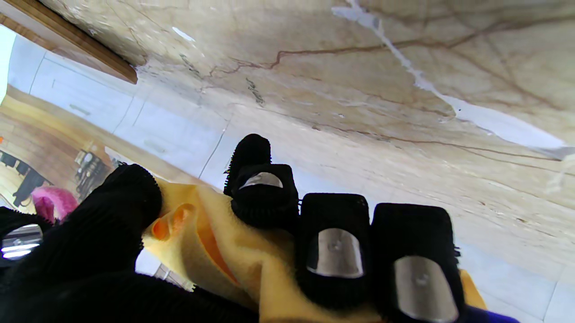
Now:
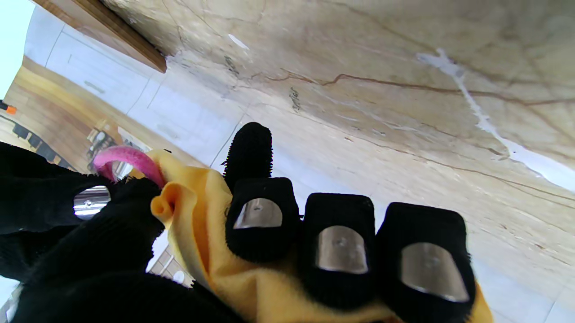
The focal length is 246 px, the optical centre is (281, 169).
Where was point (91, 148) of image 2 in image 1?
[79, 170]
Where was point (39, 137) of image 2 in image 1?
[27, 164]
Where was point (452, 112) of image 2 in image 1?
[388, 74]
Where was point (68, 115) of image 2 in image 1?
[54, 139]
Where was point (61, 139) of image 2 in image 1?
[49, 164]
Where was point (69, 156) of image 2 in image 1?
[57, 180]
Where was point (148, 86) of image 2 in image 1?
[132, 104]
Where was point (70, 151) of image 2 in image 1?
[59, 175]
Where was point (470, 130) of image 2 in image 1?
[412, 92]
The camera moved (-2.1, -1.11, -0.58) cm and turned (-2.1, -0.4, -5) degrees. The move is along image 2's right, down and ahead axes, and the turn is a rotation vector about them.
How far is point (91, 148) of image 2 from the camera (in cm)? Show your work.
In image 1: (79, 170)
Lens distortion: small
With the camera's turn undone = (79, 170) rotated by (2.1, 0.4, 5) degrees = (83, 144)
Disparity in x = 83 − 91 = -8 px, too small to triangulate
Depth by eye ≈ 71.0 cm
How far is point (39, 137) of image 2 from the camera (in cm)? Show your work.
In image 1: (27, 164)
Lens distortion: small
With the camera's turn undone = (27, 164) rotated by (2.1, 0.4, 5) degrees = (32, 133)
Disparity in x = 32 − 39 = -7 px, too small to triangulate
Depth by eye ≈ 76.7 cm
